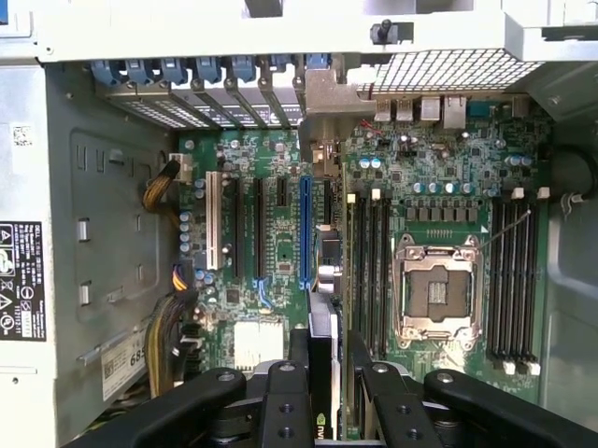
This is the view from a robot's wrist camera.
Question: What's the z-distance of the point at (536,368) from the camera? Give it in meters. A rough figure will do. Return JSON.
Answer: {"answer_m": 0.30}

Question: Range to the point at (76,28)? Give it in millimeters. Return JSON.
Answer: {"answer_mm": 178}

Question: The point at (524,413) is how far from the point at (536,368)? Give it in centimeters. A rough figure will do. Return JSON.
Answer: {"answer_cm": 26}

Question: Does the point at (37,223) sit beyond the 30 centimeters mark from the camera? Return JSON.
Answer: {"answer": false}

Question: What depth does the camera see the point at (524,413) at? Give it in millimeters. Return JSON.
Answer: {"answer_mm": 93}

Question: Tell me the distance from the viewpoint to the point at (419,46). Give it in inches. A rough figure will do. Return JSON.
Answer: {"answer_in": 7}

